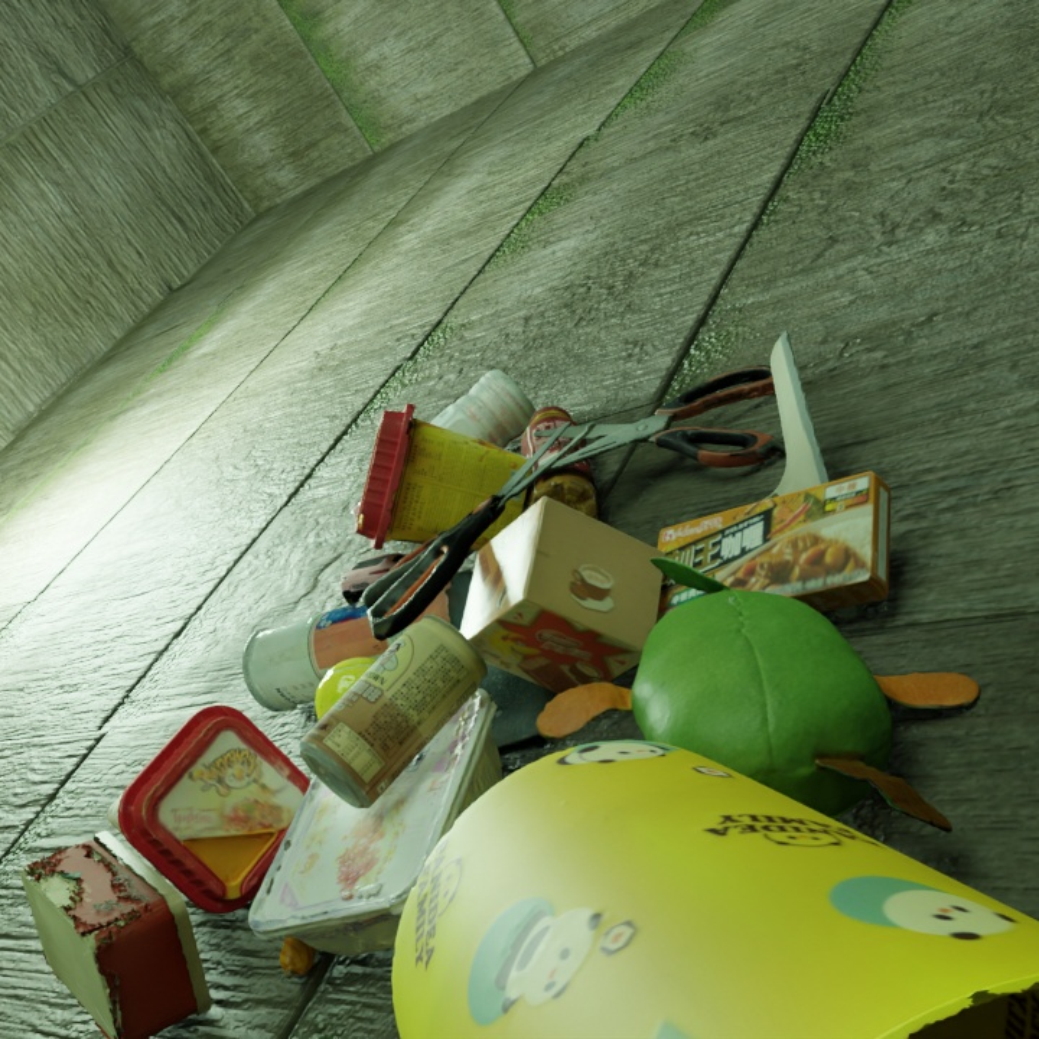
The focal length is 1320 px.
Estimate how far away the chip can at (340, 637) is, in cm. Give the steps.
Edge pixels: (243, 679), (449, 616)
True size parallel to the image plane ≈ 16.8 cm
Apparent size = √((449 − 243)² + (679 − 616)²) = 215 px
Depth = focal length × true size / apparent size = 1320 × 16.8 / 215 = 103.1 cm
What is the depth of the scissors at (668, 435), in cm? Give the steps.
Edge pixels: (524, 447), (773, 393)
True size parallel to the image plane ≈ 20.0 cm
Apparent size = √((773 − 524)² + (447 − 393)²) = 255 px
Depth = focal length × true size / apparent size = 1320 × 20.0 / 255 = 103.5 cm
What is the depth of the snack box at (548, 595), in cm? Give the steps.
Edge pixels: (472, 560), (646, 638)
True size parallel to the image plane ≈ 12.1 cm
Apparent size = √((646 − 472)² + (638 − 560)²) = 191 px
Depth = focal length × true size / apparent size = 1320 × 12.1 / 191 = 83.6 cm
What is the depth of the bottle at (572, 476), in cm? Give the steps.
Edge pixels: (556, 406), (566, 505)
True size parallel to the image plane ≈ 8.4 cm
Apparent size = √((566 − 556)² + (505 − 406)²) = 100 px
Depth = focal length × true size / apparent size = 1320 × 8.4 / 100 = 110.9 cm
